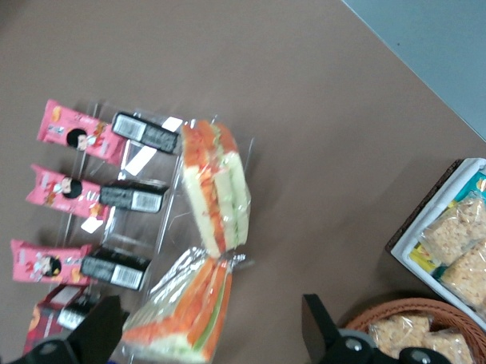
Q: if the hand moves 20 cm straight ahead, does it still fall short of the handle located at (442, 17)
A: I'd need a view that shows the handle, and this one doesn't.
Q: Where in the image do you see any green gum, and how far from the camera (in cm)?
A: No green gum in view, so I can't say.
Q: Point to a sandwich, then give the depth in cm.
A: (187, 311), 27 cm
